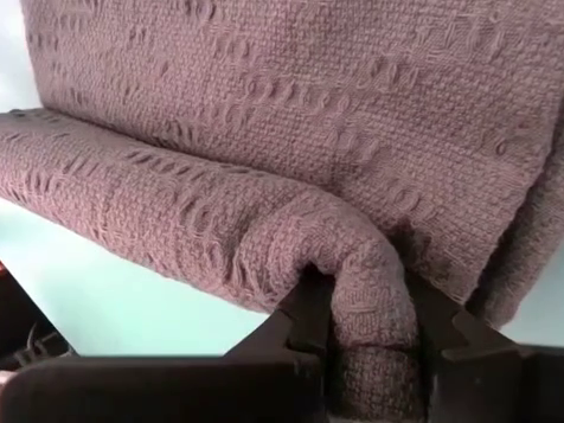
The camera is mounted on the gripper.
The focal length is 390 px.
Taking 20 cm as the threshold, is point (444, 174) beyond it from the camera? Yes or no?
No.

What's the distance to point (443, 219) from the camera position?
Around 9.4 cm.

How far does point (482, 117) lie from the point of view of this shot?
8.6 cm from the camera.

How far is point (162, 168) from where the picture was taken?
Around 13.3 cm.

